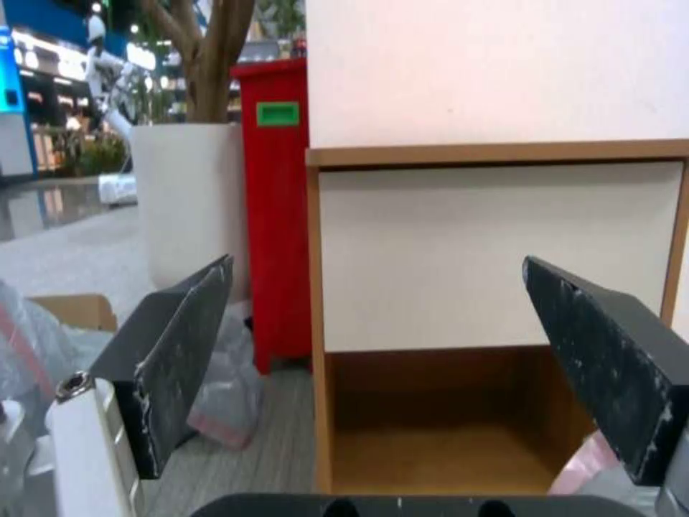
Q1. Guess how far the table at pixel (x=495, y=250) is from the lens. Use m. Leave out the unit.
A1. 0.354

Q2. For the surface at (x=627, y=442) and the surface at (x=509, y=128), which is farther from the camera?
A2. surface at (x=509, y=128)

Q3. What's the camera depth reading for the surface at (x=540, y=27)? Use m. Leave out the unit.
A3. 0.629

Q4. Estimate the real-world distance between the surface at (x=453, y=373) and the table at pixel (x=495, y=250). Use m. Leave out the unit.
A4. 0.426

